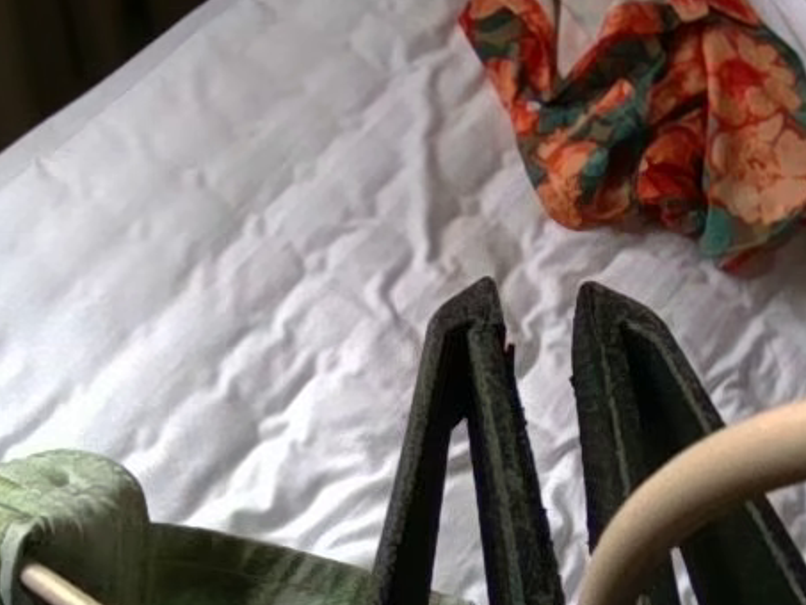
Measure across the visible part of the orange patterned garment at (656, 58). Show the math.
Physical size ≈ 22.3 cm
Edges: (516, 137), (749, 7)
Size in pixels = sqrt((749 - 516)^2 + (137 - 7)^2) = 267 px
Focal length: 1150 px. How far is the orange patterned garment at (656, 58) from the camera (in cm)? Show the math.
Distance = focal length * physical size / size in pixels = 1150 * 22.3 / 267 = 96.0 cm
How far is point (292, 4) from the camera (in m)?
1.076
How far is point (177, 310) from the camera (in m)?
0.883
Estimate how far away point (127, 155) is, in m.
0.960
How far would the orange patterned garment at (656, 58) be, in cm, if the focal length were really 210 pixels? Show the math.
Distance = focal length * physical size / size in pixels = 210 * 22.3 / 267 = 17.5 cm
